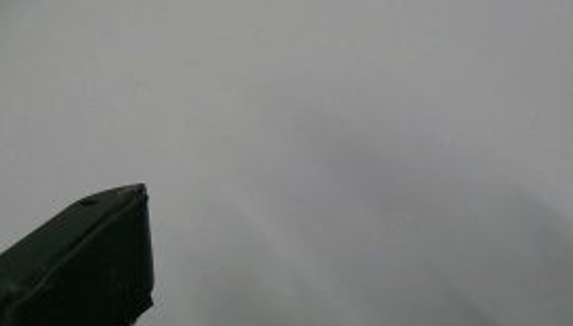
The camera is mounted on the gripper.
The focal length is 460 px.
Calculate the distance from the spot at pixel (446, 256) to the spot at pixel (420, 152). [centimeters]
3.8 cm
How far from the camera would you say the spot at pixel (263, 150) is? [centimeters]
16.2 cm
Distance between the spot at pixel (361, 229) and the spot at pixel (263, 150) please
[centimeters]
4.6 cm
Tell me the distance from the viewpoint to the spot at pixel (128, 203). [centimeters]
7.4 cm
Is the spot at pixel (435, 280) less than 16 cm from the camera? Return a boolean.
True
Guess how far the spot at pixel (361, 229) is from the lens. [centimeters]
13.8 cm
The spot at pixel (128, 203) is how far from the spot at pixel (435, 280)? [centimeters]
8.7 cm
